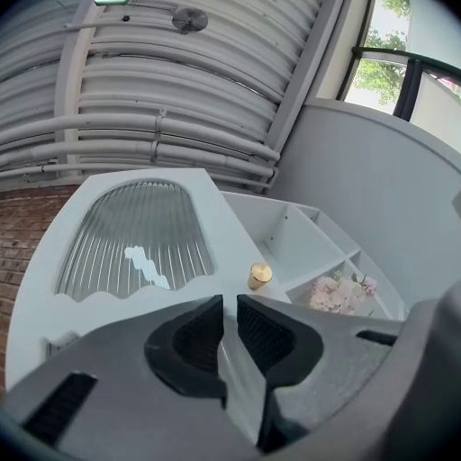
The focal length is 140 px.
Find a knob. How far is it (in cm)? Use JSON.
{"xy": [259, 275], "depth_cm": 11.9}
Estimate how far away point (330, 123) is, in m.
0.792
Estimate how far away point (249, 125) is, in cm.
117.8
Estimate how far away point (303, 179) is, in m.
1.103
